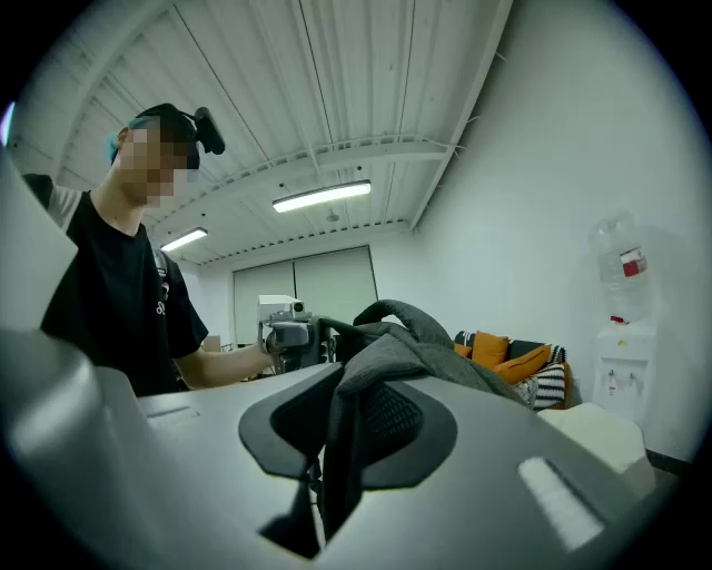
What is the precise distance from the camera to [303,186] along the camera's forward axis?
6.684 ft

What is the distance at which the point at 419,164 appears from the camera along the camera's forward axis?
1888 mm

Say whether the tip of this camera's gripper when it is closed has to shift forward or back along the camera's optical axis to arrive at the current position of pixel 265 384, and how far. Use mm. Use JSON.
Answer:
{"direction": "back", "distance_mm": 40}

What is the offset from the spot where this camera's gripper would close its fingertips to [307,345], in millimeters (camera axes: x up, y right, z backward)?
(-30, -55, -100)

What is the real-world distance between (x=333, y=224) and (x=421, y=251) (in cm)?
183.3

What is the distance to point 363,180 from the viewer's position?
1.731 meters

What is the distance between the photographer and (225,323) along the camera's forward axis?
11.235 ft

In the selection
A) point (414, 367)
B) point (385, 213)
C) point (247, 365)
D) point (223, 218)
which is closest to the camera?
point (414, 367)

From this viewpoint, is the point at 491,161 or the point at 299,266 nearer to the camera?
the point at 491,161

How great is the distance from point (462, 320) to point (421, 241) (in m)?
1.789

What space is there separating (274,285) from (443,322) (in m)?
3.501

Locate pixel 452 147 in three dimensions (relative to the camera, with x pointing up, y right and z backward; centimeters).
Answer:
(147.3, 106.5, -140.4)

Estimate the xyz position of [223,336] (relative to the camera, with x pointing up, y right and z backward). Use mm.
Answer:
(-1354, -3236, -3391)

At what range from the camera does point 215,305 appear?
3489 millimetres

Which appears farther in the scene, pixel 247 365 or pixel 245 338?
pixel 245 338

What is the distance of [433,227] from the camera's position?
2625 mm

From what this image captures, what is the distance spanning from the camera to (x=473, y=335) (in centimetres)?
173.3

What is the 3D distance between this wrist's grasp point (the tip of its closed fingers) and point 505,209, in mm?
1832

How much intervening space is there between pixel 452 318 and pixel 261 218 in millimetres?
3484

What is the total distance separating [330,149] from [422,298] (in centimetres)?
276.9

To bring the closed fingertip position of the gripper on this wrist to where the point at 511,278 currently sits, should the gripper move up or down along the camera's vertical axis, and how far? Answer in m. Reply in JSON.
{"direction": "up", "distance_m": 0.077}

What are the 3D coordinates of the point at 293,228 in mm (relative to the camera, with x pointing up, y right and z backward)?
(1009, -1187, -3032)

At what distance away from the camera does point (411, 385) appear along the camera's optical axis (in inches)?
2.92

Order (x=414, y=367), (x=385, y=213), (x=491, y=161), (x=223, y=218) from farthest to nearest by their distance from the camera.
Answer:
1. (x=385, y=213)
2. (x=223, y=218)
3. (x=491, y=161)
4. (x=414, y=367)

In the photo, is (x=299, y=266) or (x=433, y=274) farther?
(x=299, y=266)

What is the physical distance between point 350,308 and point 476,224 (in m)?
2.573

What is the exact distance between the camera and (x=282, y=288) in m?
3.535
